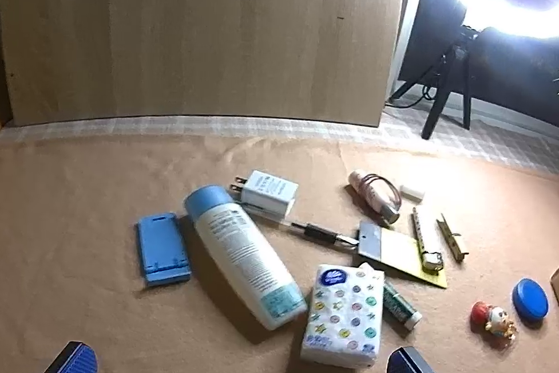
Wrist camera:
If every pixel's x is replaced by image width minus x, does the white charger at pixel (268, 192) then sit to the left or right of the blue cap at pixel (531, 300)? Right
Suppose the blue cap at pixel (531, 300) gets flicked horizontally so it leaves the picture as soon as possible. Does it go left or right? Right
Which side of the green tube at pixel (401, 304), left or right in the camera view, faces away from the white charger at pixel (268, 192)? Right
